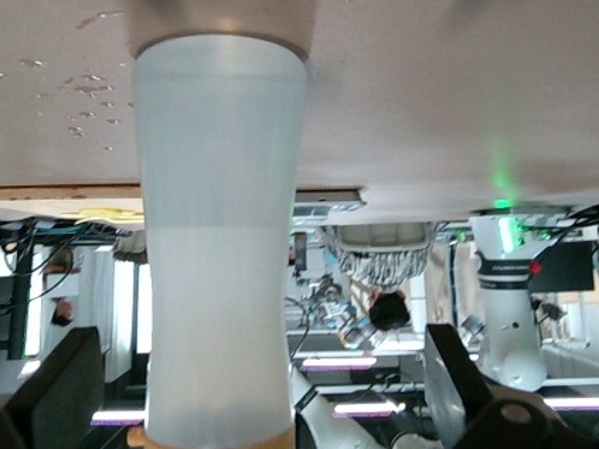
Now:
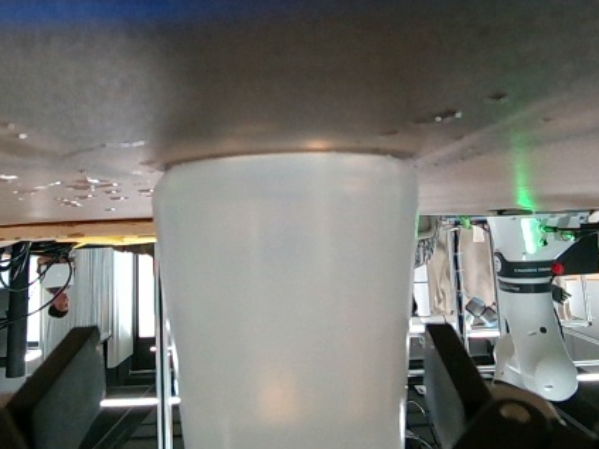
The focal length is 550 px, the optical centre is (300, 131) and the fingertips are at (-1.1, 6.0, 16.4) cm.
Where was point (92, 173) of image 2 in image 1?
[93, 62]
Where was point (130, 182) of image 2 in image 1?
[120, 83]
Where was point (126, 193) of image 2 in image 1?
[119, 109]
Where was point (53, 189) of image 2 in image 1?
[66, 92]
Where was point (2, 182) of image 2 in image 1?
[33, 71]
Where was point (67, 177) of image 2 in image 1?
[76, 69]
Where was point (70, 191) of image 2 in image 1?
[77, 100]
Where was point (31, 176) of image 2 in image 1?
[55, 65]
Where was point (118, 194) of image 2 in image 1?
[112, 112]
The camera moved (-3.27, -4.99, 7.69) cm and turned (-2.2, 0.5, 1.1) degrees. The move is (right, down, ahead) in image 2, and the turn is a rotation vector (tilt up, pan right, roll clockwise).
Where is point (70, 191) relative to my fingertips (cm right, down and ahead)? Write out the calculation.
Same point in image 1: (77, 100)
Lens distortion: small
Corrected for the turn = (77, 100) rotated by (2.2, -0.5, -1.1) degrees = (70, 83)
Shift in y = 83 - 191 = -108 px
Pixels from centre = 83 - 131 = -48 px
Depth = (focal length * move down - pixels from centre * move ahead) / shift = (550 * (-4.99) - (-48) * 7.69) / (-108) = (-2744.5 - (-369.12)) / (-108) = -2375.38 / (-108) = 22.0 cm
Right of the camera = (x - centre x) * depth / focal length = (70 - 300) * 22.0 / 550 = -9.2 cm
Down from the camera = (y - centre y) * depth / focal length = (191 - 131) * 22.0 / 550 = 2.4 cm
Offset = (right, down, depth) - fingertips = (-9.2, 2.4, 22.0) - (-1.1, 6.0, 16.4) = (-8.1, -3.6, 5.6) cm
Would closing now pinch that exact spot? no
